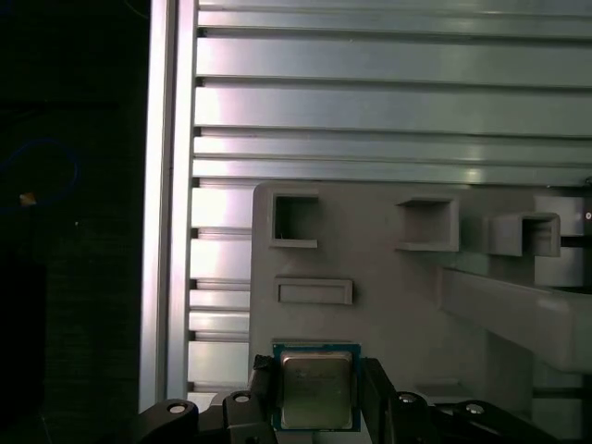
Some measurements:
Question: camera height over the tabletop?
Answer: The camera is at 28.1 centimetres.

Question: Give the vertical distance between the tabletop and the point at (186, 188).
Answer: Its height is 0.0 centimetres.

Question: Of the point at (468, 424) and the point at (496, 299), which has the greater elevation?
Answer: The point at (468, 424) is higher.

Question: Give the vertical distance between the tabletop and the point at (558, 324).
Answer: Its height is 13.8 centimetres.

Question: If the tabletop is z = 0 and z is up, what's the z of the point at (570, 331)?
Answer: Its height is 14.1 centimetres.

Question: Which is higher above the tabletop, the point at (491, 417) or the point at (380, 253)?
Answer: It's the point at (491, 417).

